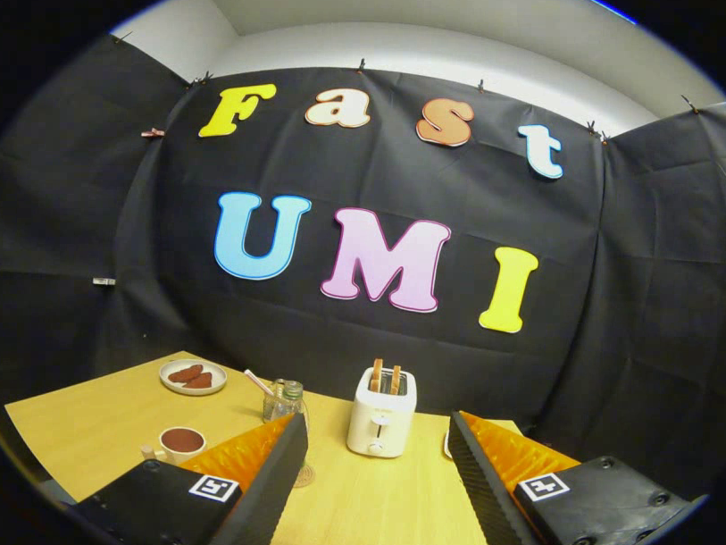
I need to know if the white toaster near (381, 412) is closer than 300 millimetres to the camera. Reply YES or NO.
NO
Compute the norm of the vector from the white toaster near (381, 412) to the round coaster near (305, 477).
about 205 millimetres
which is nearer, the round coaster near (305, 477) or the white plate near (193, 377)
the round coaster
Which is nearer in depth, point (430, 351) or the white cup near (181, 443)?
the white cup near (181, 443)
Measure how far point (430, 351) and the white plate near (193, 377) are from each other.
about 711 millimetres
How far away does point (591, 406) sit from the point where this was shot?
about 663 millimetres
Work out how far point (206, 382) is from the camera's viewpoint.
about 665 millimetres
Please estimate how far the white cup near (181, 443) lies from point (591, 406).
about 1149 millimetres
